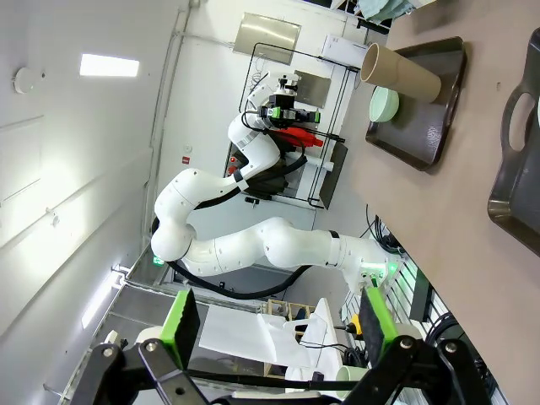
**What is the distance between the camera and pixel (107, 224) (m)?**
2.80

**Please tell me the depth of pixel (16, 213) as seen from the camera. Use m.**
1.39

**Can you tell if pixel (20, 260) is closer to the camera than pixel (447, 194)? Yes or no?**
no

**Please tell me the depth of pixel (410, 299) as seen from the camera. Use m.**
0.74

